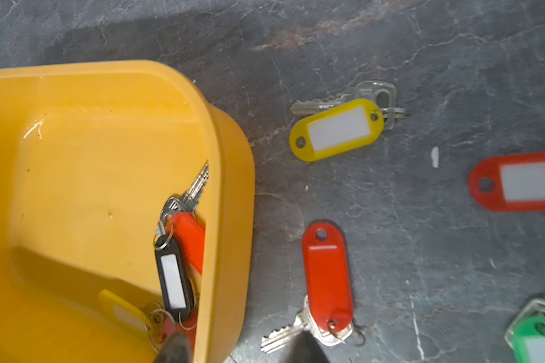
### Break down the path from the hand to the red plastic tag at (537, 181) into its three gripper-frame parts.
0.120 m right; 0.011 m up; 0.058 m forward.

### Along the direction of approach, how far does the black-tagged key at (175, 284) lie ahead of the tips?
Around 0.088 m.

### How far is it, along the gripper's heading, from the fingertips to the red-tagged key at (324, 246)?
Around 0.075 m.

### The yellow-tagged key at (344, 127), left or right of the fingertips, and how much?
0.052 m right.

### Determine the left-right offset of the black-tagged key at (175, 284) from the fingertips.
0.040 m left.

### Compute the depth of the yellow-tagged key at (344, 127) in camera coordinates.
Around 0.177 m.

### Horizontally speaking, is the red-tagged key at (324, 246) right of the tool tip? (yes/no)
Yes.

